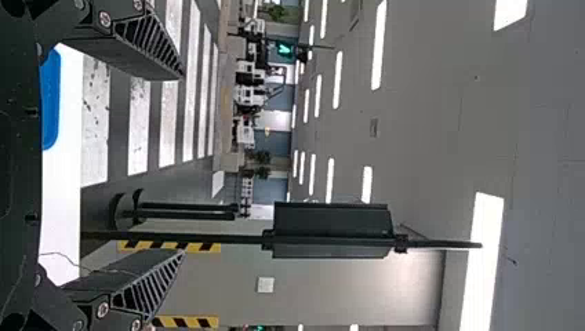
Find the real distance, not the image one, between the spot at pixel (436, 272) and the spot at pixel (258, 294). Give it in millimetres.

1469 millimetres

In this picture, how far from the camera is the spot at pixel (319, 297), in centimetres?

I'd say 236.3 centimetres.

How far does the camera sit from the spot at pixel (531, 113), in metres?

The depth is 1.775 metres.

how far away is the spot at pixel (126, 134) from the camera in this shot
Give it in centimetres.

Around 222.1 centimetres.

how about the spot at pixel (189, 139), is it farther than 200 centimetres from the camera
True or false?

true

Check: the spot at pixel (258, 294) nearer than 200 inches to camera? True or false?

true

